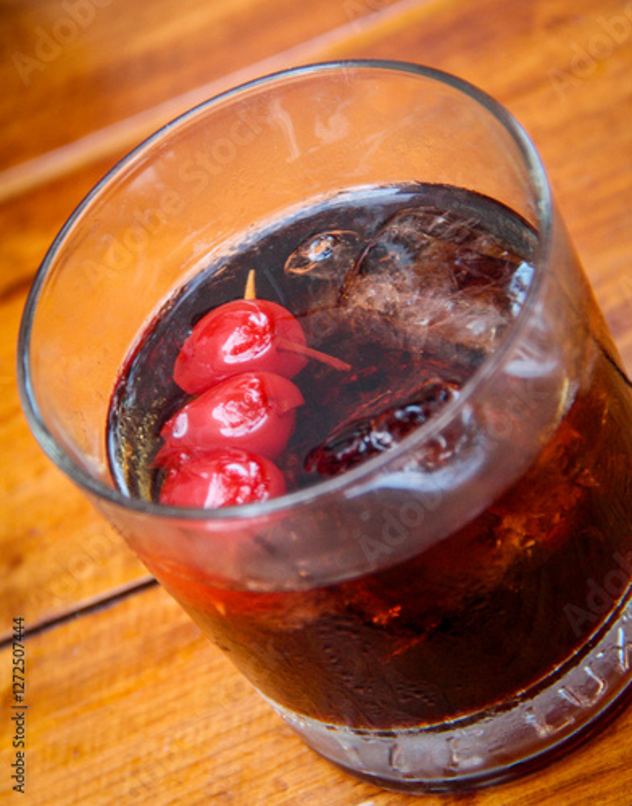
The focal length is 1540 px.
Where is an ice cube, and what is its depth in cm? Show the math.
Location: (436, 281)
Endpoints: (350, 270), (524, 292)
Size in the image = sqrt((524 - 350)^2 + (292 - 270)^2) = 175 px
Real size: about 2.9 cm
Distance = focal length * real size / size in the image = 1540 * 2.9 / 175 = 25.5 cm
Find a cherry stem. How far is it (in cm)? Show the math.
Location: (313, 353)
Endpoints: (276, 340), (350, 368)
Size in the image = sqrt((350 - 276)^2 + (368 - 340)^2) = 79 px
Real size: about 1.3 cm
Distance = focal length * real size / size in the image = 1540 * 1.3 / 79 = 25.3 cm
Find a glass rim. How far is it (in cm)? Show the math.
Location: (371, 465)
Endpoints: (57, 465), (536, 150)
Size in the image = sqrt((536 - 57)^2 + (465 - 150)^2) = 573 px
Real size: about 8.1 cm
Distance = focal length * real size / size in the image = 1540 * 8.1 / 573 = 21.8 cm
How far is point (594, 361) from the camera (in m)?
0.234
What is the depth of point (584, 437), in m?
0.230
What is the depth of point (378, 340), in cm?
25.2
